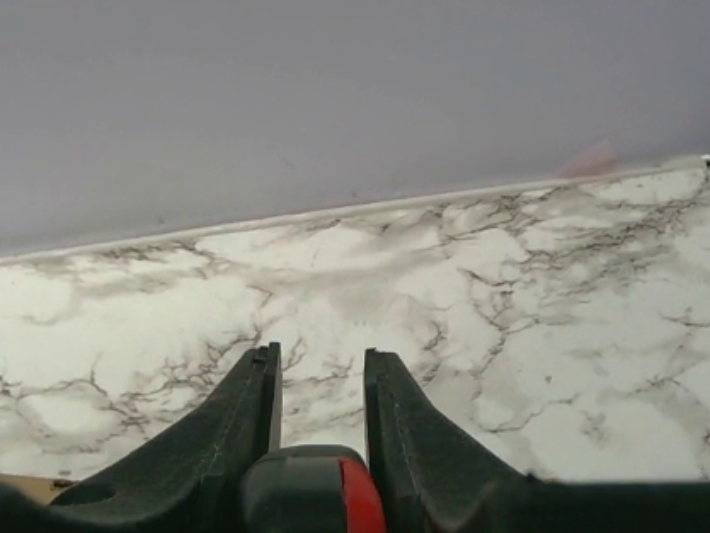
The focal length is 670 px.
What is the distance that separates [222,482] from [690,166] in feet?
1.466

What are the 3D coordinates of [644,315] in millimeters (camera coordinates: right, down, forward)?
(166, 28, 381)

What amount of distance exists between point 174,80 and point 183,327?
138 millimetres

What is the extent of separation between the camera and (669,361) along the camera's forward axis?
364 millimetres

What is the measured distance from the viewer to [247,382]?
120mm

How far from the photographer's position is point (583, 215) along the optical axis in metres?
0.422

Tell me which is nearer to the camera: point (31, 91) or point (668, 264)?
point (31, 91)

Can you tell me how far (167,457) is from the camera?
87mm

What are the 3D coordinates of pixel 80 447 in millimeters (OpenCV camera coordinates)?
(-144, 95, 347)

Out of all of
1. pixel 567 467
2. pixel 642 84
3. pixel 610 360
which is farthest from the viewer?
pixel 642 84

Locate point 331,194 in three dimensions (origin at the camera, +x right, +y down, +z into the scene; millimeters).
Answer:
(-15, -46, 429)

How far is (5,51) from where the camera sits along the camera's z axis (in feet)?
1.035

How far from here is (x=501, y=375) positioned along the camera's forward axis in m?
0.363

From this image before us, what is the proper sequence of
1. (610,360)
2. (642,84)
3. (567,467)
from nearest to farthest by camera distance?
(567,467) < (610,360) < (642,84)

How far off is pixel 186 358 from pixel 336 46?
18.7cm

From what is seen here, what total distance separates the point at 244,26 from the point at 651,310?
0.271 metres

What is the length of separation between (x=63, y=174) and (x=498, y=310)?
0.860ft

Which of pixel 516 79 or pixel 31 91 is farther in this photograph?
pixel 516 79

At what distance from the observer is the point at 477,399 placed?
0.356 m

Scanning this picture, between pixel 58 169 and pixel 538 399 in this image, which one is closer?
pixel 538 399

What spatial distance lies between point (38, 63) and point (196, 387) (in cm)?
18.2

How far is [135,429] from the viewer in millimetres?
352

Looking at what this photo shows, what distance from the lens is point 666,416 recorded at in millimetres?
347
